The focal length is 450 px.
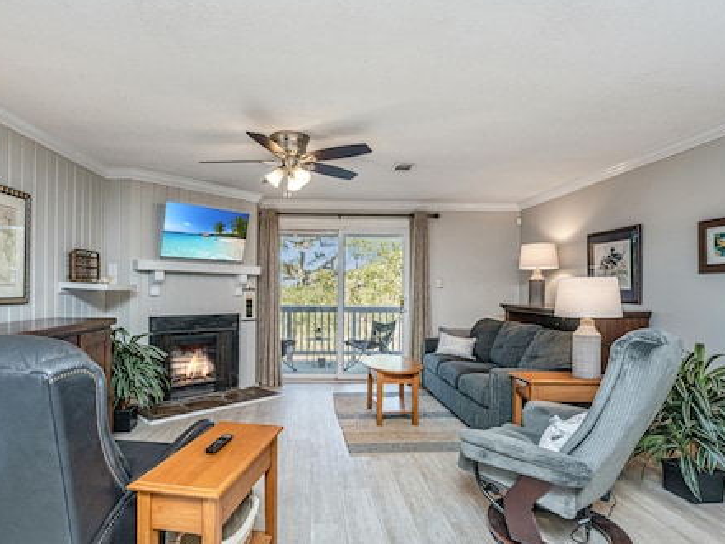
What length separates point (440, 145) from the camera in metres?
3.72

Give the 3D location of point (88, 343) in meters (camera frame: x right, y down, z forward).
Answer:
(-1.87, 0.49, 2.89)

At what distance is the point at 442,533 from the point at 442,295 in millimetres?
3909

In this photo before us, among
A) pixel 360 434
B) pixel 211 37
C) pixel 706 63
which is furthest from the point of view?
pixel 360 434

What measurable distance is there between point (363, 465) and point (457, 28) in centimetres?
266

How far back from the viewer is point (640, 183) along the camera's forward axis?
13.4 feet

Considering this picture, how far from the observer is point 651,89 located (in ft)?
9.04

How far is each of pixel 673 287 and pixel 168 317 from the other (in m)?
4.47

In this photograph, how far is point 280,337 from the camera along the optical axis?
5677 mm

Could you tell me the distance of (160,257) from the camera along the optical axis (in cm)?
444

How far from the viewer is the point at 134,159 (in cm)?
395

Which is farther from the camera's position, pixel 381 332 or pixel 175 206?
pixel 381 332

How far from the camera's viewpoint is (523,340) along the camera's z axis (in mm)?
4455

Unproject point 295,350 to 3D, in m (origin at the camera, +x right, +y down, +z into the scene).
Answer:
(-0.92, 1.06, 5.96)

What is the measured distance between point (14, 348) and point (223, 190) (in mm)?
4182

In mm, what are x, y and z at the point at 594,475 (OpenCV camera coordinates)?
(956, 854, 1934)

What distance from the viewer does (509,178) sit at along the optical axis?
4.83 metres

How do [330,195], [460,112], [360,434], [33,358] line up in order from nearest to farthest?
1. [33,358]
2. [460,112]
3. [360,434]
4. [330,195]

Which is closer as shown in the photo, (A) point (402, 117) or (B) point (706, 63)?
(B) point (706, 63)

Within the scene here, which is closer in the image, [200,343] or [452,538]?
[452,538]

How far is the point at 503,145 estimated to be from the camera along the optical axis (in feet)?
12.3

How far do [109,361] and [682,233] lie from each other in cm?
442

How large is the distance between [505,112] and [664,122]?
115 centimetres
